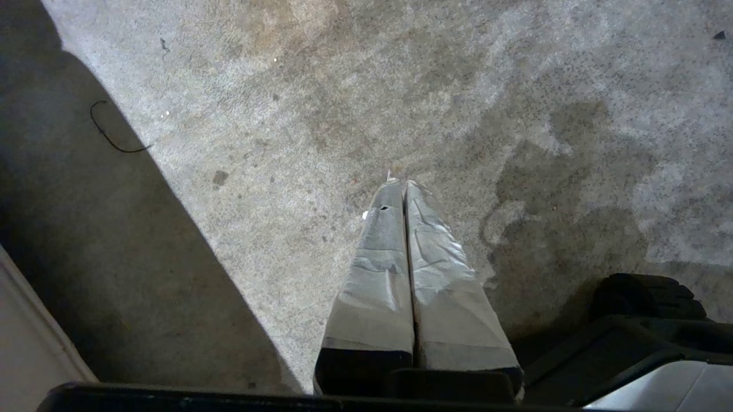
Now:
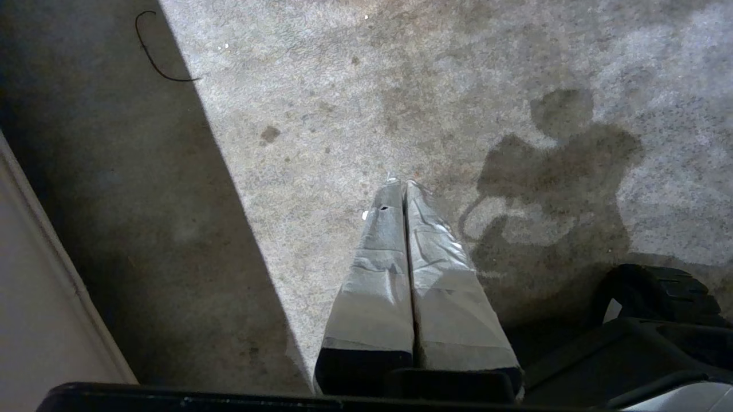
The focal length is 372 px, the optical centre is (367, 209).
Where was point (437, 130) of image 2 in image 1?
[362, 138]
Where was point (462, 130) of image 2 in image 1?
[384, 132]
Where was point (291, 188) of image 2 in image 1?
[249, 221]
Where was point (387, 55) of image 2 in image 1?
[301, 86]
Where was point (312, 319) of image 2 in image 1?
[298, 341]
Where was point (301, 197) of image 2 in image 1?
[260, 227]
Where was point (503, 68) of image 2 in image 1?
[402, 71]
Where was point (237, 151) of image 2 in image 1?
[195, 199]
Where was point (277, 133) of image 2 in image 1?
[225, 175]
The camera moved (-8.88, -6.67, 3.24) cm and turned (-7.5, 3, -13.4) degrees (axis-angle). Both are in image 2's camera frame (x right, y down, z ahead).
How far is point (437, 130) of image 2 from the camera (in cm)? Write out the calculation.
Same point in image 1: (362, 138)
Lens distortion: small
Without the rotation = (362, 138) rotated by (7.5, -3, 13.4) degrees = (365, 85)
Disparity in x = 365 − 437 = -72 px
Pixels from centre = 365 − 367 = -2 px
Depth = (focal length × move right − pixels from centre × move ahead) / disparity = (372 × (-8.88) − (-2) × 3.24) / (-72) = (-3303.36 − (-6.48)) / (-72) = -3296.88 / (-72) = 45.8 cm
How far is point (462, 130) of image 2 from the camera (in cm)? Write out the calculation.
Same point in image 1: (384, 132)
Lens distortion: small
Without the rotation = (384, 132) rotated by (7.5, -3, 13.4) degrees = (389, 84)
Disparity in x = 389 − 462 = -73 px
Pixels from centre = 389 − 367 = 22 px
Depth = (focal length × move right − pixels from centre × move ahead) / disparity = (372 × (-8.88) − 22 × 3.24) / (-73) = (-3303.36 − 71.28) / (-73) = -3374.64 / (-73) = 46.2 cm
